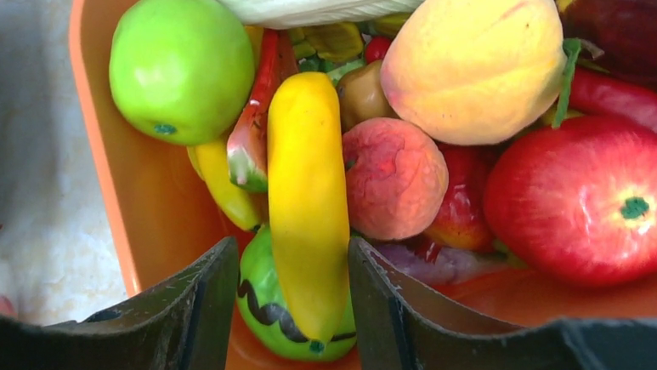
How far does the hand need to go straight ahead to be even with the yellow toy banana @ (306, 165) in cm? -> ~3.1cm.
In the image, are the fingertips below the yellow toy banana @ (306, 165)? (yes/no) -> Yes.
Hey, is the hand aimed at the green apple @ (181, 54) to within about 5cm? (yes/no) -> No.
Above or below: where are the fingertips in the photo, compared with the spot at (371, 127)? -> Below.
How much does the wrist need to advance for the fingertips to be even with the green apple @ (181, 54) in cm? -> ~8.5cm.
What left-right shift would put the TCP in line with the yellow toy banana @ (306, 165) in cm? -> Right: 0.6cm.
